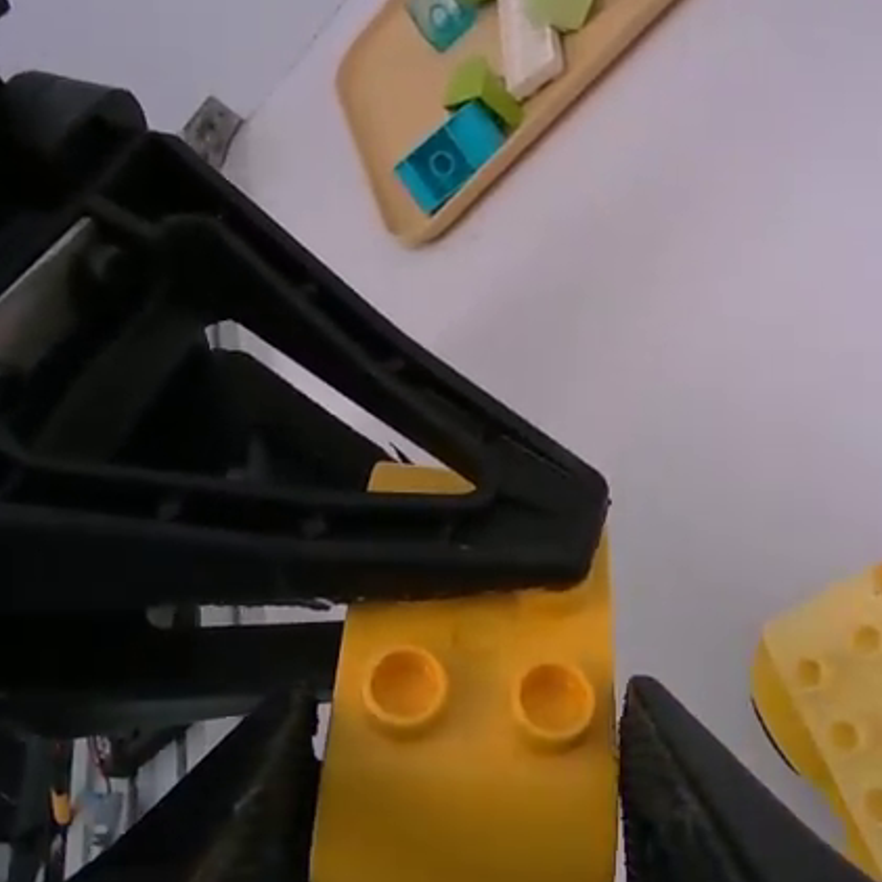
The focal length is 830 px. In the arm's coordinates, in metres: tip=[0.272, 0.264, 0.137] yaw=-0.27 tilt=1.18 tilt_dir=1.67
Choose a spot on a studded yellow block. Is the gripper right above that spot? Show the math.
Studded yellow block: pixel (474, 748)
Going straight down, the gripper lands at: (469, 725)
Offset right in the picture ≈ 0.008 m
Offset up in the picture ≈ -0.005 m
Picture right, in the arm's axes = (cos(yaw), sin(yaw)) = (cos(-0.27), sin(-0.27)) = (0.964, -0.267)
Picture up, in the arm's axes = (-sin(yaw), cos(yaw)) = (0.267, 0.964)
Move = offset right × picture right + offset up × picture up = 0.008 × (0.964, -0.267) + (-0.005) × (0.267, 0.964) = (0.006, -0.007) m
Target = tip + move = (0.272, 0.264) + (0.006, -0.007) = (0.278, 0.257) m
Length of the move = √(0.006² + (-0.007)²) = 0.009 m
Lined up (within 0.02 m)? 0.009 < 0.02, so yes
